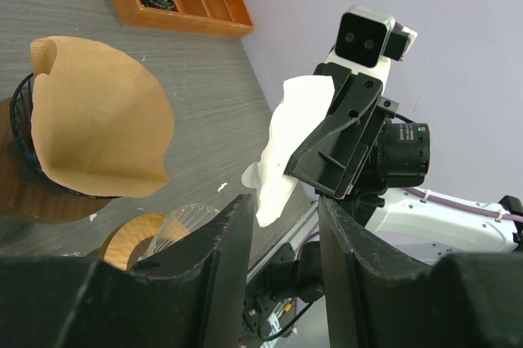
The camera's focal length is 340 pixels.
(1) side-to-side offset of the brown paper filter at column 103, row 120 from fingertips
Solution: 0.138 m to the left
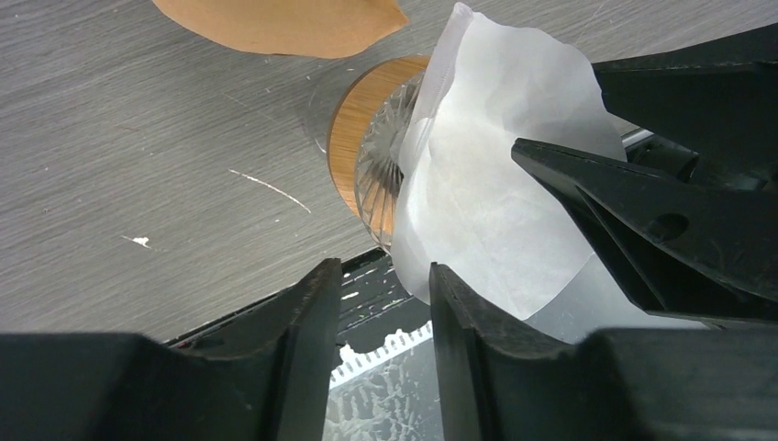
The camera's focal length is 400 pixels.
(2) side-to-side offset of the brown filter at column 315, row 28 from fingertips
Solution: 0.021 m to the left
